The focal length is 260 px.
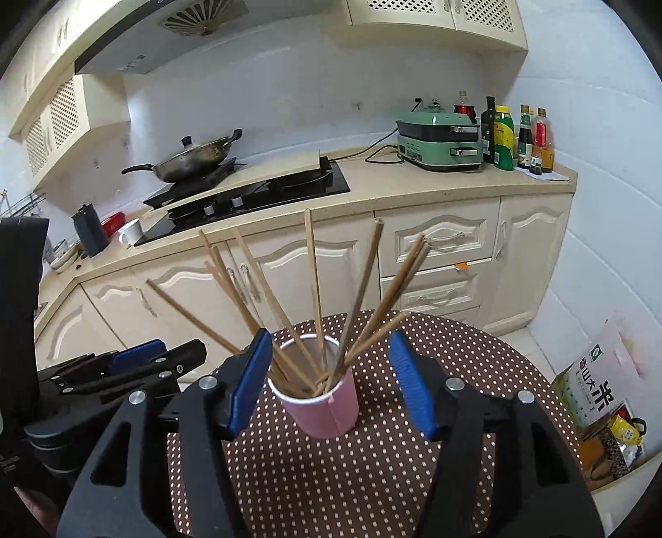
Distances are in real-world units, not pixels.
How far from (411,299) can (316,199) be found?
444mm

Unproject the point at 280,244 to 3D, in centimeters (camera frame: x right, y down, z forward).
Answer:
(-13.1, -6.7, 66.5)

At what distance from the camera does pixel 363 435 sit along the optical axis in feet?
0.815

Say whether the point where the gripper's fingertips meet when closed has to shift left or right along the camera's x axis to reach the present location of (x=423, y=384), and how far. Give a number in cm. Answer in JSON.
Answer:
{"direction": "right", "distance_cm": 3.2}

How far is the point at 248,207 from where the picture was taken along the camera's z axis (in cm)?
68.7

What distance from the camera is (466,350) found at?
1.018 feet

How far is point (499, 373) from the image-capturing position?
26.6cm

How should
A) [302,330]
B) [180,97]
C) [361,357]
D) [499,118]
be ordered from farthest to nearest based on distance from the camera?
[180,97] → [499,118] → [302,330] → [361,357]

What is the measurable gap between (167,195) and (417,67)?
1.136 m

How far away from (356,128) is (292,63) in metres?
0.416

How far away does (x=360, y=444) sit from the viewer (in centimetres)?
23.9

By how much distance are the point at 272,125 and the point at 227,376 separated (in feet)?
3.688

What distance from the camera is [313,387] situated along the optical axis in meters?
0.237

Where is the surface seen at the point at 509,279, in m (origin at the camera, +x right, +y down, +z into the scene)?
(0.681, 0.035, 0.793)

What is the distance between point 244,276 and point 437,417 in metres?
0.708

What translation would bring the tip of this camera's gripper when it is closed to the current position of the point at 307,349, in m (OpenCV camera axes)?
(-0.024, 0.045, 0.125)

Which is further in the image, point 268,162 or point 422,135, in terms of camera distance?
point 268,162

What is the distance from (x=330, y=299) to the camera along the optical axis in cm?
78.3

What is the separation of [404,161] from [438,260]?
415mm

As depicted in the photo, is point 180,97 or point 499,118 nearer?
point 499,118

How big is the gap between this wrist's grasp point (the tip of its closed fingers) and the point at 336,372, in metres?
0.093

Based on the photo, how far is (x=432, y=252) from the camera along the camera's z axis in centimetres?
70.6

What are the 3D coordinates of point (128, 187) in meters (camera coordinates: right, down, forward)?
(-1.123, -0.457, 1.035)

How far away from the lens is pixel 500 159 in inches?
27.24

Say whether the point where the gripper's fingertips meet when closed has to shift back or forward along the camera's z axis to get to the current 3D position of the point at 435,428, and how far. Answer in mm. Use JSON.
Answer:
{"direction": "back", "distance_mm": 67}

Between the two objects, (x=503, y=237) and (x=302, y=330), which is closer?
(x=302, y=330)

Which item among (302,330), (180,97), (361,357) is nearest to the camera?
(361,357)
